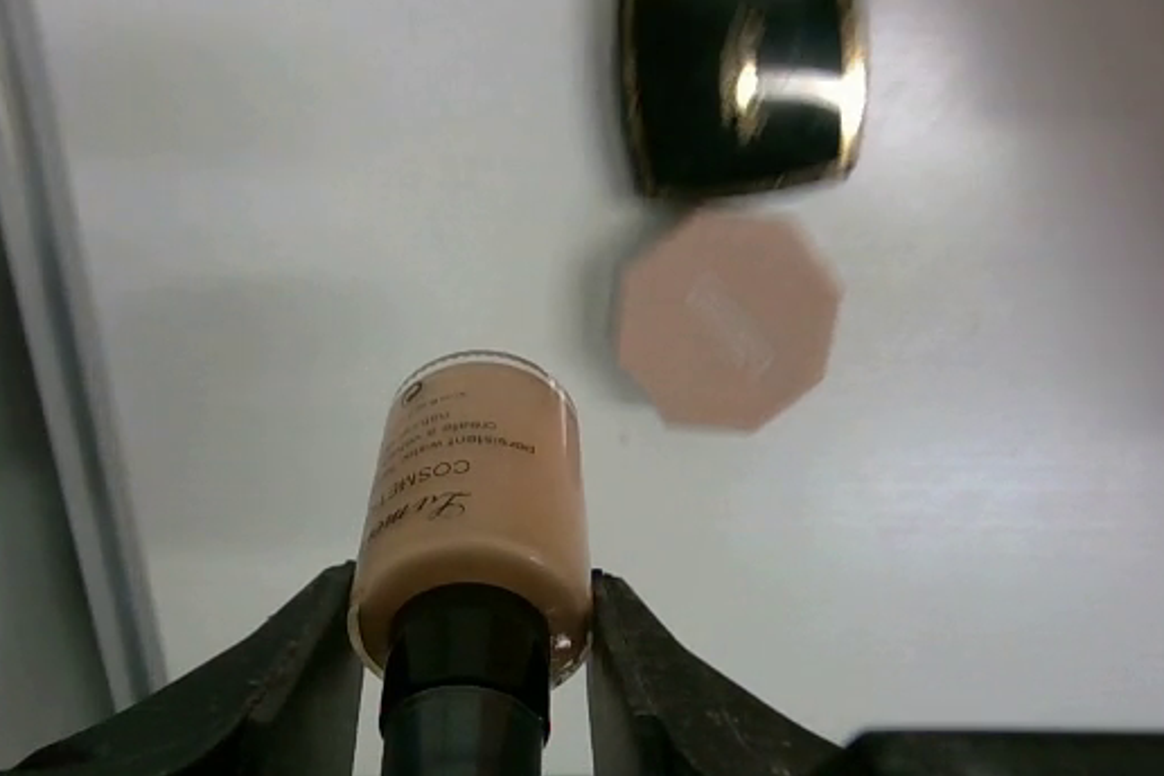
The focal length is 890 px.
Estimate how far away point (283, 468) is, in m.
0.303
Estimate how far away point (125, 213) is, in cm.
27.2
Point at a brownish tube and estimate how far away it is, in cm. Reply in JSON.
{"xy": [472, 504], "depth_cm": 13.2}
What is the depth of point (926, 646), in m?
0.329
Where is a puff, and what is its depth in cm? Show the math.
Pixel: (727, 316)
Edge pixels: (643, 388), (811, 248)
Size in pixels = sqrt((811 - 643)**2 + (388 - 248)**2) = 219 px
Actual size ~ 6.2 cm
Depth = focal length * actual size / size in pixels = 890 * 6.2 / 219 = 25.2 cm
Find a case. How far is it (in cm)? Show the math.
Pixel: (738, 73)
Edge pixels: (618, 90), (862, 58)
Size in pixels = sqrt((862 - 618)**2 + (90 - 58)**2) = 246 px
Actual size ~ 6.7 cm
Depth = focal length * actual size / size in pixels = 890 * 6.7 / 246 = 24.2 cm
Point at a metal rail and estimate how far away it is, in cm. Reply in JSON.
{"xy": [41, 321], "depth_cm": 29.5}
